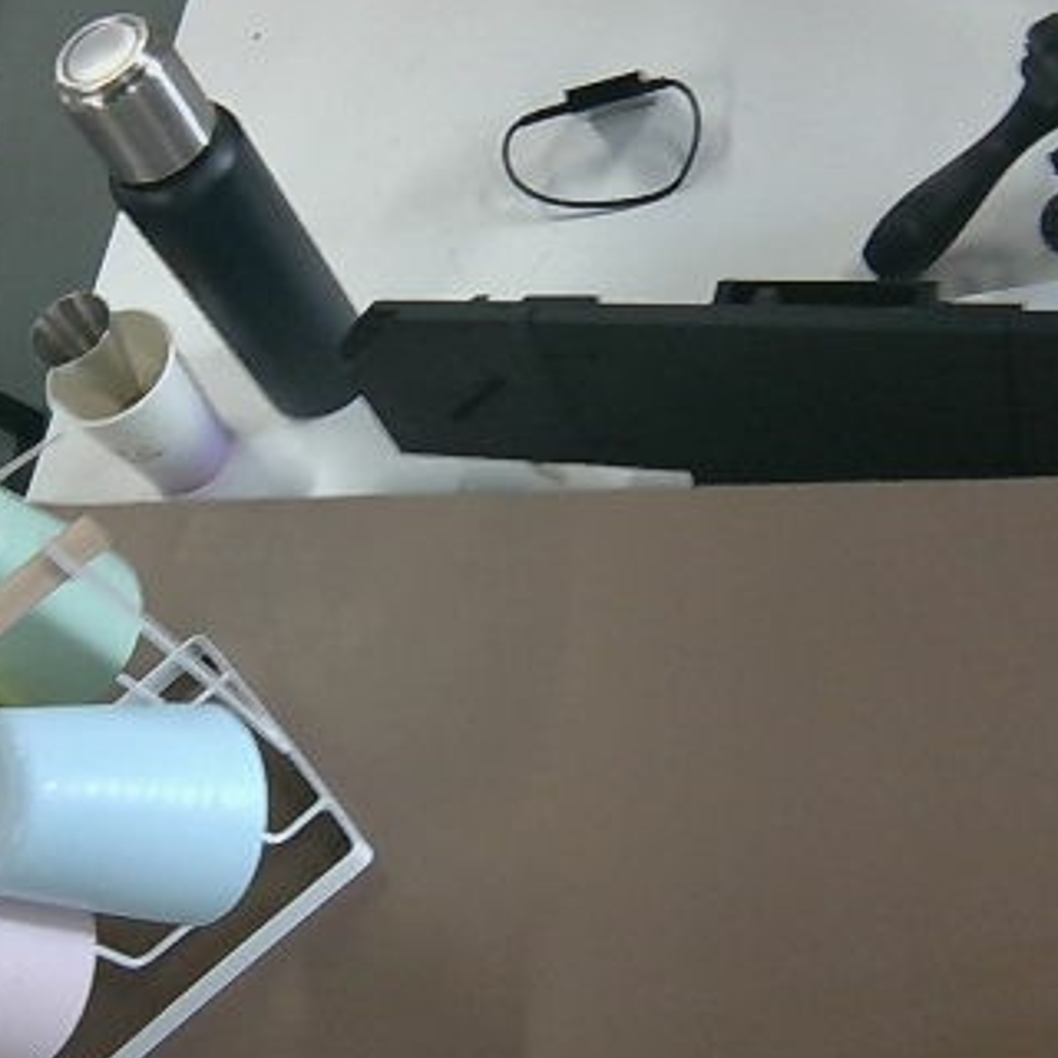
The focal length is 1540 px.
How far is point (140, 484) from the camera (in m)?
0.868
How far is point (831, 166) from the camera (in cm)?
81.1
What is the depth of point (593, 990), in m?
0.542
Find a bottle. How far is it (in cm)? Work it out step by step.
Location: (190, 176)
Edges: (159, 257), (269, 172)
Size in pixels = √((269 - 159)² + (257 - 172)²) = 139 px
Physical size ≈ 7.0 cm
Distance from the camera = focal length × physical size / size in pixels = 1540 × 7.0 / 139 = 77.6 cm
